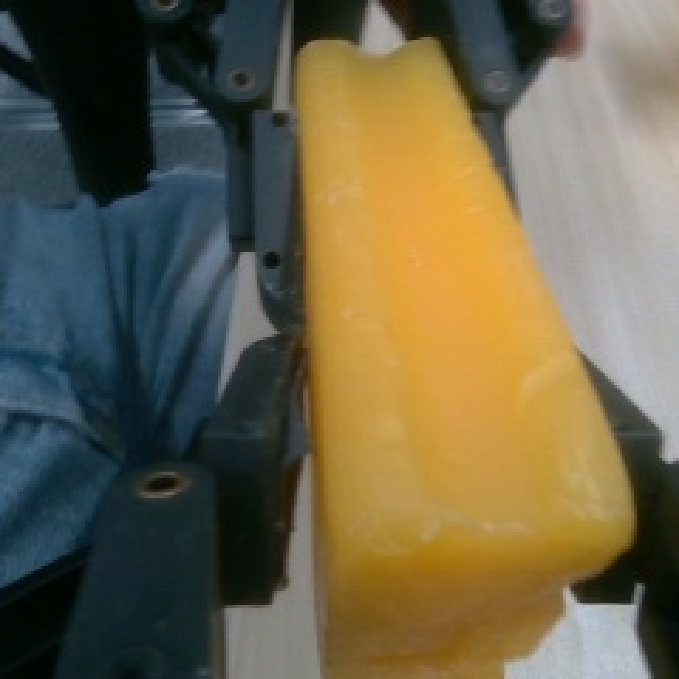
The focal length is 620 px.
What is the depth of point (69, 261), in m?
0.29
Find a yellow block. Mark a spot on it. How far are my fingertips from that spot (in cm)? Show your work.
Where the fingertips would meet: pixel (397, 386), depth ≈ 11.2 cm
Yellow block: pixel (473, 513), depth ≈ 6.2 cm
Ahead = object depth - fingertip depth = 6.2 - 11.2 = -5.0 cm
Right of the fingertips ≈ 0.4 cm
Down from the fingertips ≈ 0.9 cm
Distance = √(ahead² + right² + down²) = √((-5.0)² + 0.4² + 0.9²) = 5.1 cm
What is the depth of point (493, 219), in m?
0.09
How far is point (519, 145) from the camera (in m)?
0.28
